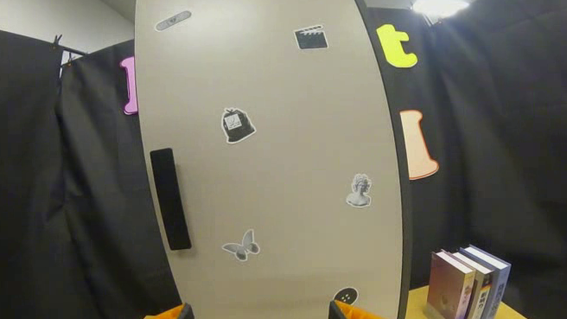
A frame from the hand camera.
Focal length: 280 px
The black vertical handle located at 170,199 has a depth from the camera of 302 millimeters.
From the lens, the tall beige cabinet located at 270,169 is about 319 millimeters away.
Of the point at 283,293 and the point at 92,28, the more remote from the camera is the point at 92,28.
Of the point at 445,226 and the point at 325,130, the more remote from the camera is the point at 445,226.
